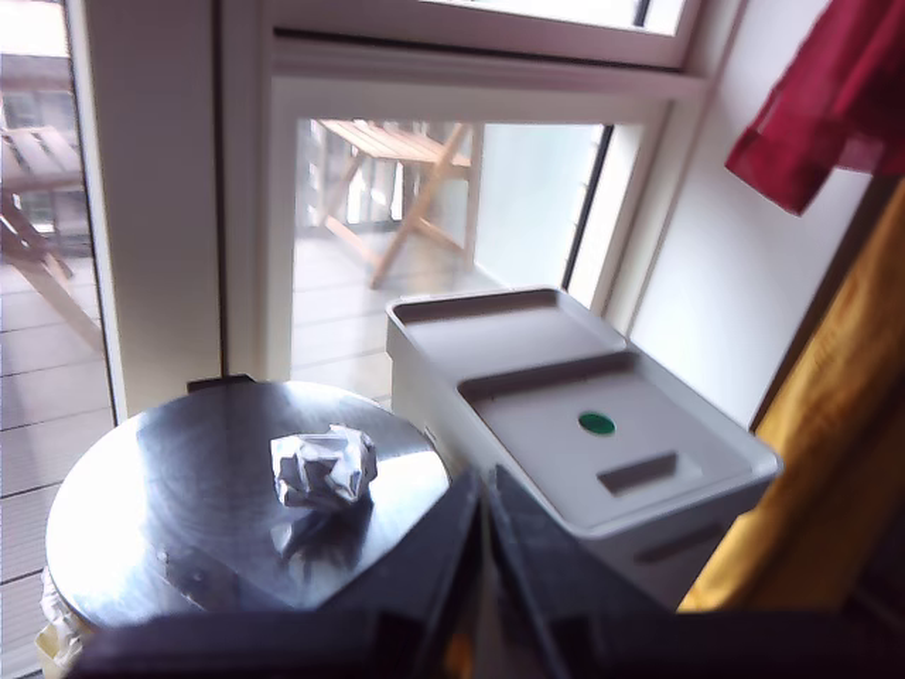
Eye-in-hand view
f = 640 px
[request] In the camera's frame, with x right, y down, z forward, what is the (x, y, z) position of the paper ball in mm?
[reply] -100, 81, 446
